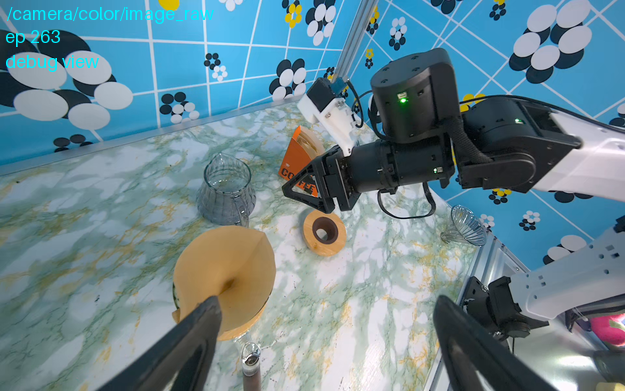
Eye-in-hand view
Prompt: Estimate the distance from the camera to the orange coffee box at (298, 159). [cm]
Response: The depth is 49.1cm.

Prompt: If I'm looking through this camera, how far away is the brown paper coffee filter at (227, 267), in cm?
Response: About 26.3cm.

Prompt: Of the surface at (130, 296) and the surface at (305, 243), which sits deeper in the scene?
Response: The surface at (305, 243) is more distant.

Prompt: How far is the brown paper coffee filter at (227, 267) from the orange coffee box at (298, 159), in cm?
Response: I get 27.5cm.

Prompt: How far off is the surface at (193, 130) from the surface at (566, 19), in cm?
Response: They're about 86.2cm apart.

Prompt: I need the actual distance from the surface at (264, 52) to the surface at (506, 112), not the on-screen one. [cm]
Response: Straight line: 57.3cm.

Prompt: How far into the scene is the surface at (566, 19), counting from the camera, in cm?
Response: The camera is 46.2cm from the surface at (566, 19).

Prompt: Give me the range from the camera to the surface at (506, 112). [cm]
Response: Estimated at 20.9cm.

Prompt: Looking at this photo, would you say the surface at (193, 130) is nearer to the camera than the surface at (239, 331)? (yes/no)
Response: No

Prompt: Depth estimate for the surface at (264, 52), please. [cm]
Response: Estimated at 58.9cm.

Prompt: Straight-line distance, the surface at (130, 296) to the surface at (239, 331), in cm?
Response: Around 24.3cm.

